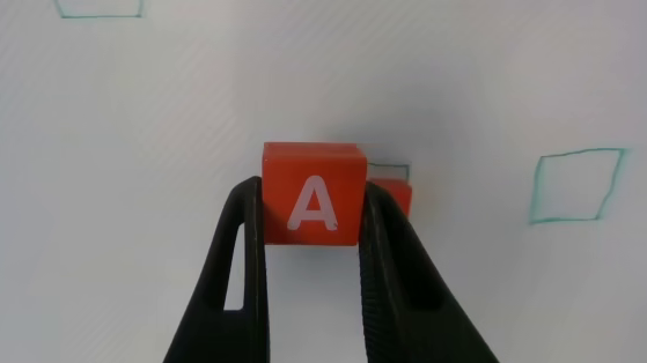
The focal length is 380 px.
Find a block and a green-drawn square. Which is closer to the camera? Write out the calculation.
Block: at (314, 172), depth ≈ 10.6 cm
Green-drawn square: at (538, 219), depth ≈ 20.9 cm
Compare the depths: 10.6 < 20.9
Answer: block
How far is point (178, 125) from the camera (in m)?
0.198
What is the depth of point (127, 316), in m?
0.241
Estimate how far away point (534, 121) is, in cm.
19.1
